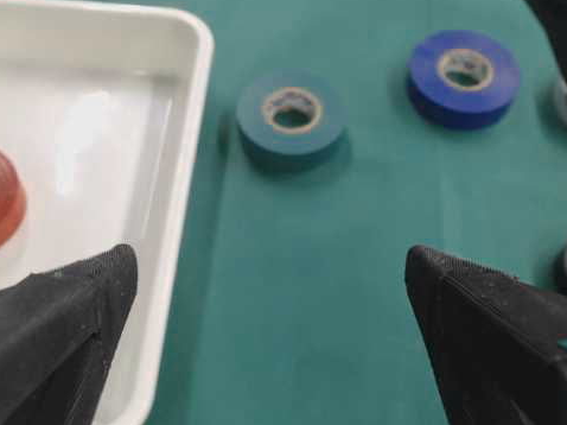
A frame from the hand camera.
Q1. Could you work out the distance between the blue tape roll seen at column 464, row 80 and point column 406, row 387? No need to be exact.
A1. 0.23 m

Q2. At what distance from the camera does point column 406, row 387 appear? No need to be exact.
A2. 0.41 m

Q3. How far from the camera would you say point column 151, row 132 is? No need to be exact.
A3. 0.50 m

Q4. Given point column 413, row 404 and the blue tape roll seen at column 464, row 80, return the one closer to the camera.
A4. Point column 413, row 404

